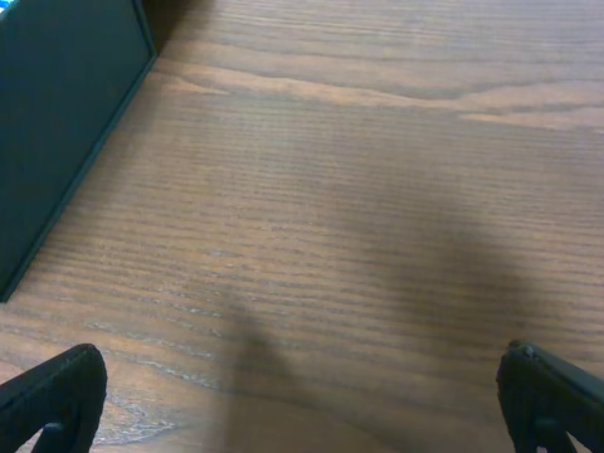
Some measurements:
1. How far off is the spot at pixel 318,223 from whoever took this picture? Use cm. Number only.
19.4
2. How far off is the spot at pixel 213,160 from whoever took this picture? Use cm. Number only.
21.6
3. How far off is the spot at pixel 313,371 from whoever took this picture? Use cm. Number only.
15.7
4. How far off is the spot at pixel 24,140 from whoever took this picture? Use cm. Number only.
16.7
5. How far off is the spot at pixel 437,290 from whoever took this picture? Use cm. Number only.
17.6
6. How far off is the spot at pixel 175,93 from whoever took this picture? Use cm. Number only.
24.4
